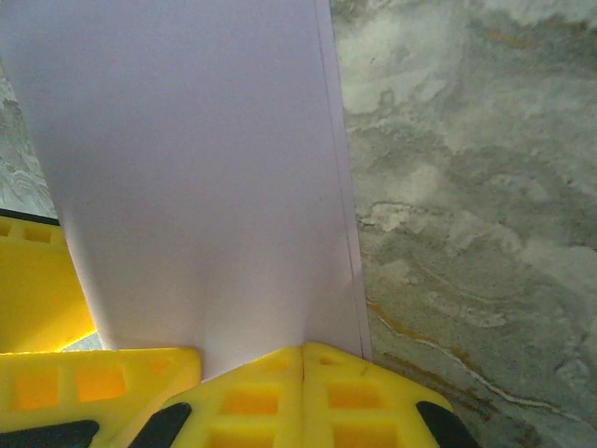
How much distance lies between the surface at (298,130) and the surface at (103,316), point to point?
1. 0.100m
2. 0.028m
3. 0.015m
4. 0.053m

1

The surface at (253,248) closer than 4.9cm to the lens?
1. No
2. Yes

1

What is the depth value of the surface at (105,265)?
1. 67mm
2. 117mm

2

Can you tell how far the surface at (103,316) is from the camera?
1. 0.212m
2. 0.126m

2

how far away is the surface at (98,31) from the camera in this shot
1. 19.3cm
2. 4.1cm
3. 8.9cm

3

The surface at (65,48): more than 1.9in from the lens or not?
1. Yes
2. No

1

